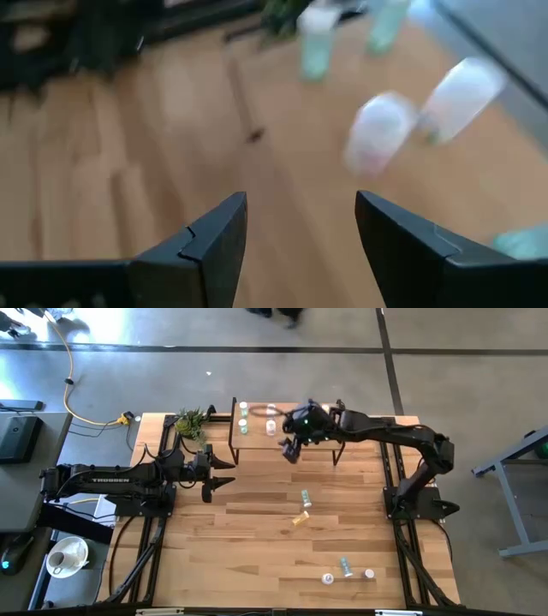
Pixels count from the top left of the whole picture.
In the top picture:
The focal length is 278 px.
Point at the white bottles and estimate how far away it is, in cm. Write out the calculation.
Position in the image: (376, 131)
Opposite edges: (354, 118), (399, 148)
Size in pixels = sqrt((399 - 354)^2 + (148 - 118)^2) = 54 px
Physical size: about 3.4 cm
Depth = focal length * physical size / size in pixels = 278 * 3.4 / 54 = 17.5 cm
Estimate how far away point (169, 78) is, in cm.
45.6
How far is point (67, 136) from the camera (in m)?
0.412
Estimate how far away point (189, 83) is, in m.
0.449
